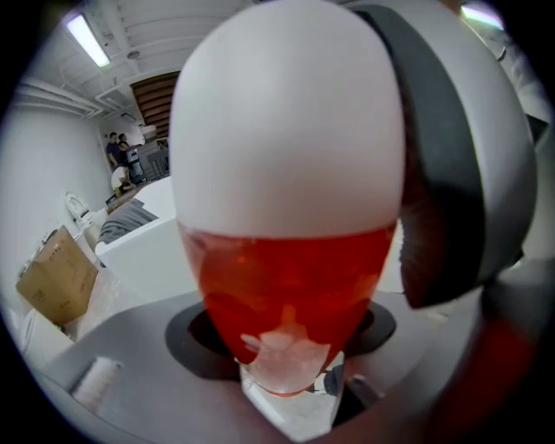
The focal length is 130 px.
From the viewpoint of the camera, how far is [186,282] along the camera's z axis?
0.349 meters

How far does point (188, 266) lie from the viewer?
0.330 meters
